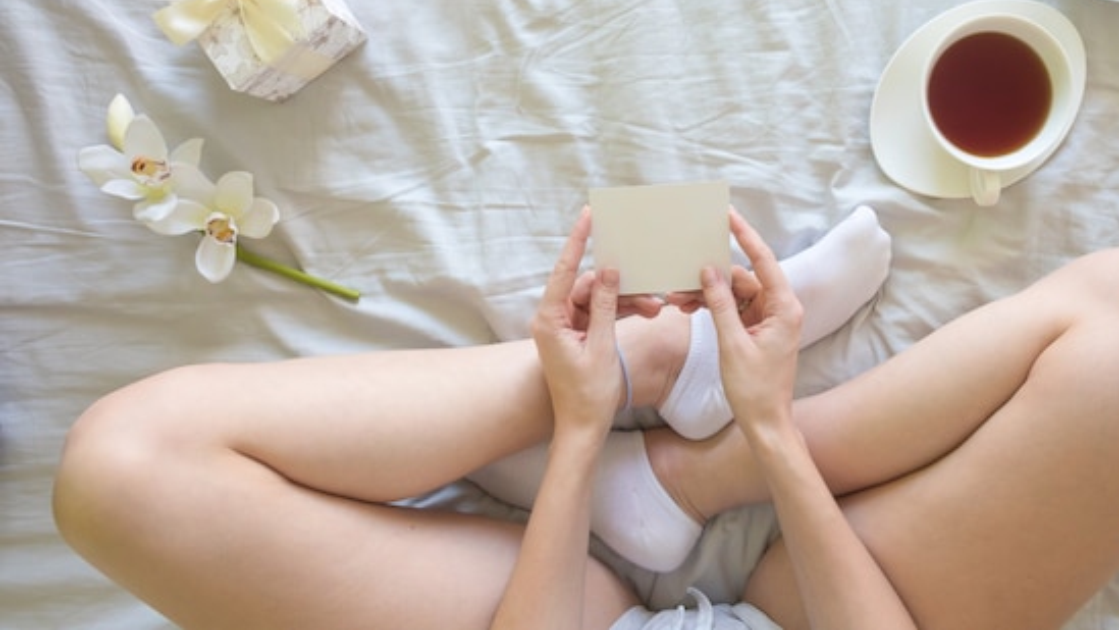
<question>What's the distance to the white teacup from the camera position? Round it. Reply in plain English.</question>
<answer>It's roughly 0.90 m from the lens.</answer>
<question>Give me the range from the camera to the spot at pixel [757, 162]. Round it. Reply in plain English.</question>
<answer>Roughly 0.92 m.</answer>
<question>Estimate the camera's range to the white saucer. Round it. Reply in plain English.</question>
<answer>0.91 m, roughly.</answer>
